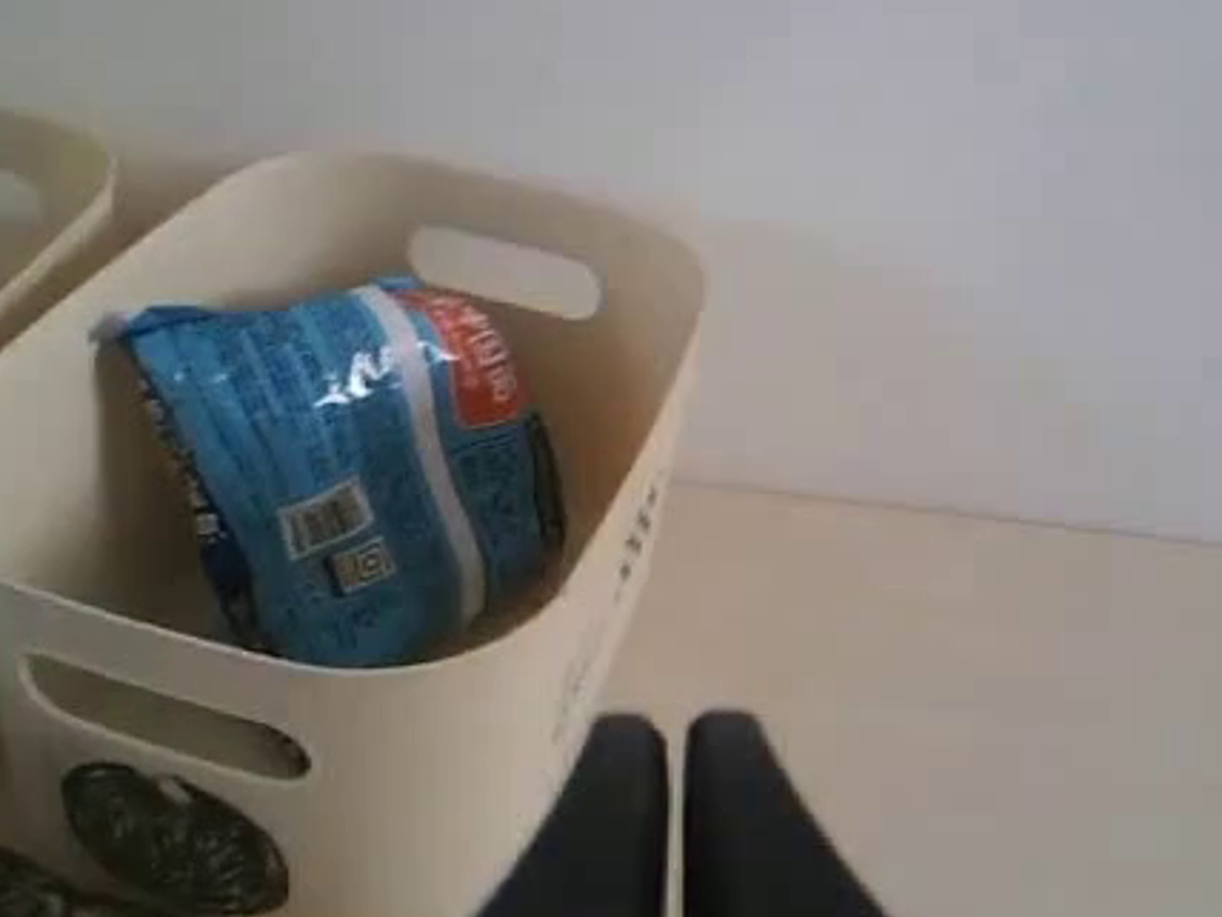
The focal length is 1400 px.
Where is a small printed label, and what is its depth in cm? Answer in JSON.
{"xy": [335, 515], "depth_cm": 45.7}
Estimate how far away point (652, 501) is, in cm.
48.6
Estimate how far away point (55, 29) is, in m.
0.504
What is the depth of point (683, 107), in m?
0.508
